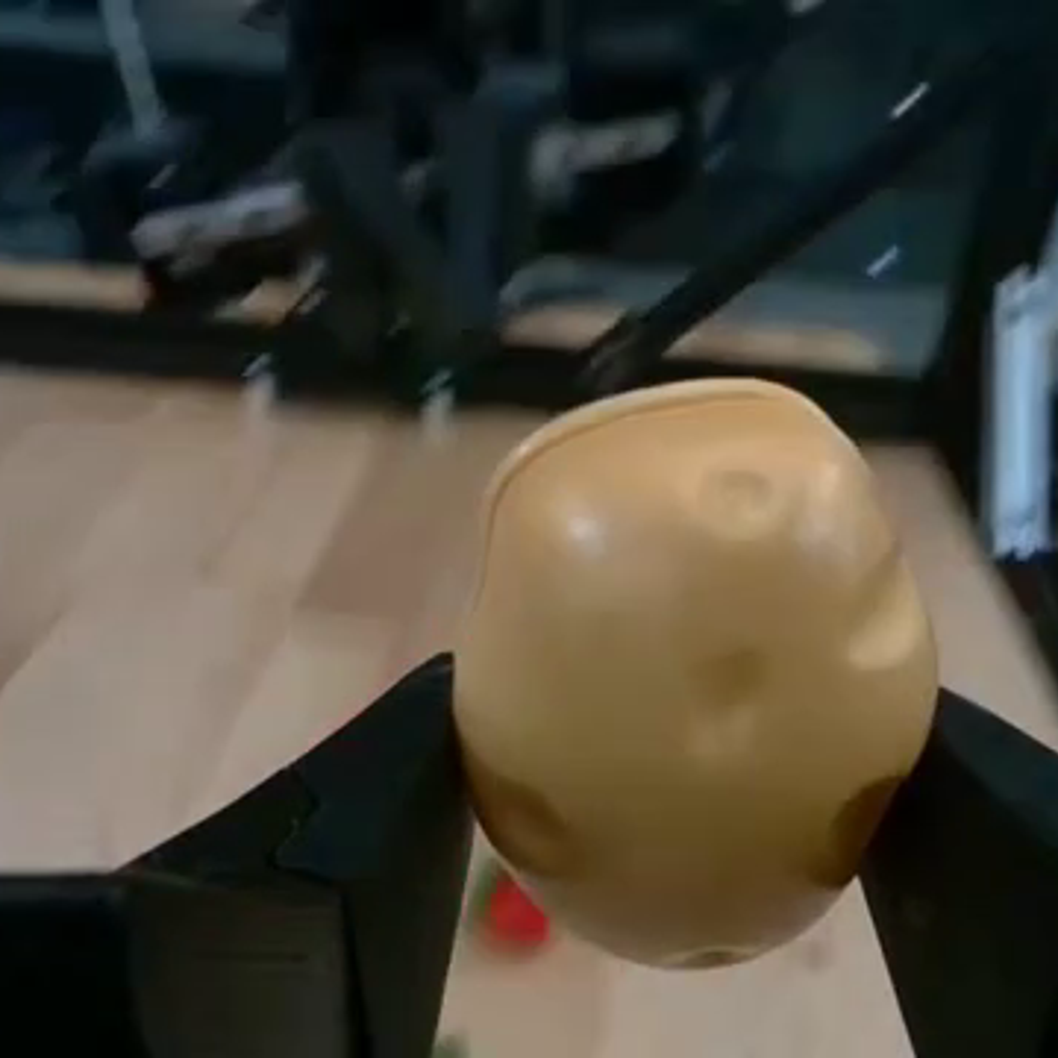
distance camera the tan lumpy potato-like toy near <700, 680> 7.6 cm
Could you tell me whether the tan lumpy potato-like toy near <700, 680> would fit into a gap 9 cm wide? Yes
